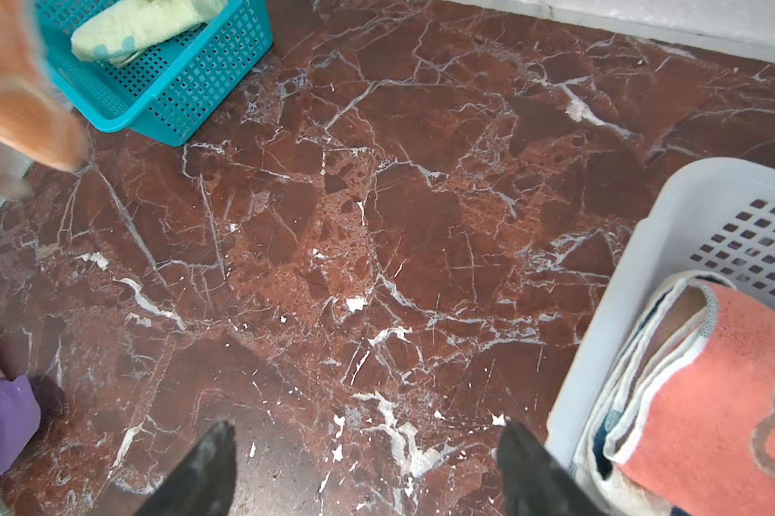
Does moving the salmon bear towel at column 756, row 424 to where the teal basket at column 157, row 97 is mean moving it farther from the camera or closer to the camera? Farther.
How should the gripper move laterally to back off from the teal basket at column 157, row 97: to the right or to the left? Right.
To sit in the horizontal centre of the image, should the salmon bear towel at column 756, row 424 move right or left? Left.
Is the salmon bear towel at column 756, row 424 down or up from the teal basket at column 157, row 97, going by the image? Down.
